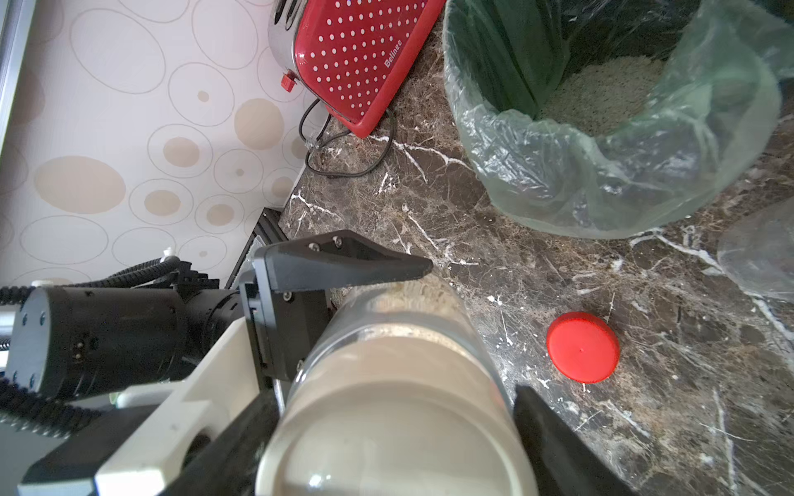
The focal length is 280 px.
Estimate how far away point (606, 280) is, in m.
0.32
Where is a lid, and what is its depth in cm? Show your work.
Position in the image: (583, 345)
Opposite edges: (560, 370), (606, 324)
Apparent span = √((606 - 560)² + (370 - 324)²) = 65 px
Actual span ≈ 6.8 cm
Depth = focal length × actual span / apparent span = 280 × 6.8 / 65 = 29.3 cm
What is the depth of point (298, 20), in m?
0.40
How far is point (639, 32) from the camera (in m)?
0.28
